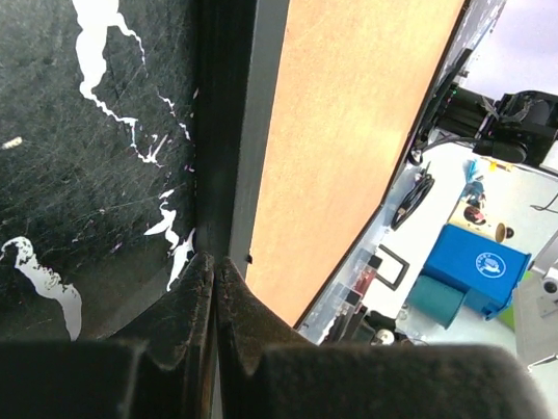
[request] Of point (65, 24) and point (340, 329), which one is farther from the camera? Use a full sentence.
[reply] Of the pair point (340, 329) and point (65, 24), the one farther out is point (340, 329).
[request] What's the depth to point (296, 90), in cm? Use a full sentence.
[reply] The range from the camera to point (296, 90) is 15.9 centimeters.
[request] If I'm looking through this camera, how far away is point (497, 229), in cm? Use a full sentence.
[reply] The distance between the lens and point (497, 229) is 275.7 centimeters.
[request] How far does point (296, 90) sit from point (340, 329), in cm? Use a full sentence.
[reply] The distance from point (340, 329) to point (296, 90) is 101.2 centimeters.
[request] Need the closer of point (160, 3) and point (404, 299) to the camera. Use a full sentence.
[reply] Out of point (160, 3) and point (404, 299), closest to the camera is point (160, 3).
